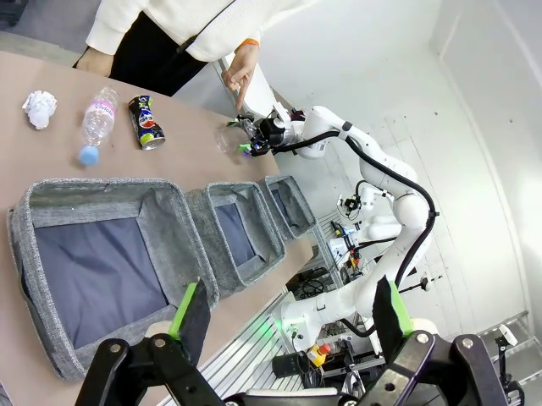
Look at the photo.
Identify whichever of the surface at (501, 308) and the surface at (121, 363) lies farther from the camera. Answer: the surface at (501, 308)
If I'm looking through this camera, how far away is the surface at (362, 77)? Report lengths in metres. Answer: 3.62 meters
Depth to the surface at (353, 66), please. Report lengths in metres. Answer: 3.33 meters
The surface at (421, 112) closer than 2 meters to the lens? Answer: no
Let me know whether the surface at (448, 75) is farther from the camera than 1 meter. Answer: yes
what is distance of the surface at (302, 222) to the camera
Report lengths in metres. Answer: 1.18 meters
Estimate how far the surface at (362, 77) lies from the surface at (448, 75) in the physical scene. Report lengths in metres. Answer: 1.15 meters
